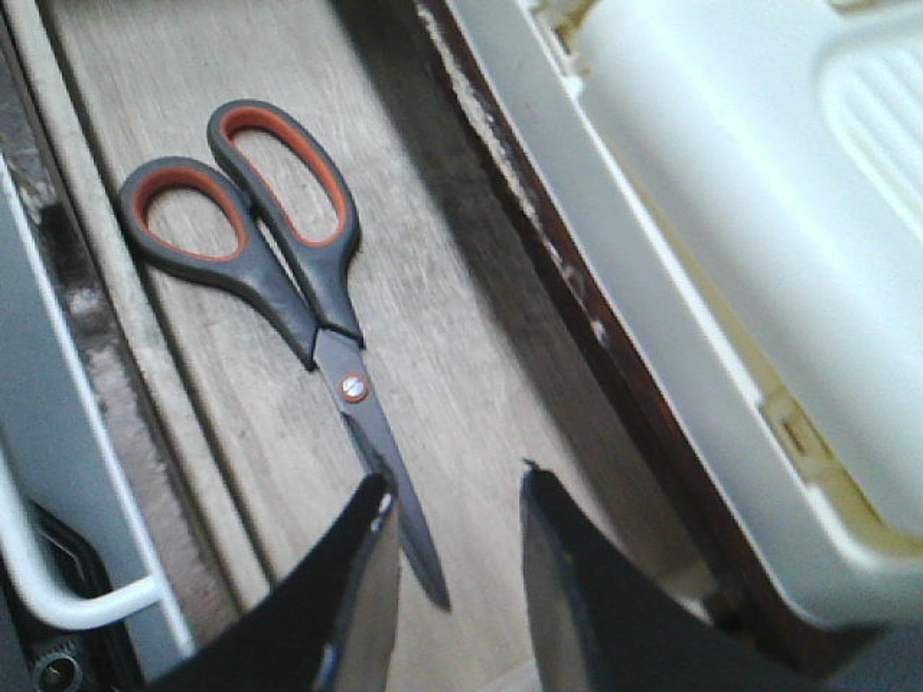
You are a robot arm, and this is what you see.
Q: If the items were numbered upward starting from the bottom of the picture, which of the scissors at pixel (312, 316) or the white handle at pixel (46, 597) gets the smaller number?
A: the white handle
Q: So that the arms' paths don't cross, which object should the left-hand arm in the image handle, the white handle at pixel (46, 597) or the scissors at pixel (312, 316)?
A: the white handle
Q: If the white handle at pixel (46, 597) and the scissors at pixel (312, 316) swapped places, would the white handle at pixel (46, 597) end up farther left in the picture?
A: no
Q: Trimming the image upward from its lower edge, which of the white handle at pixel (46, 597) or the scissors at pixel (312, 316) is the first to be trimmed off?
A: the white handle
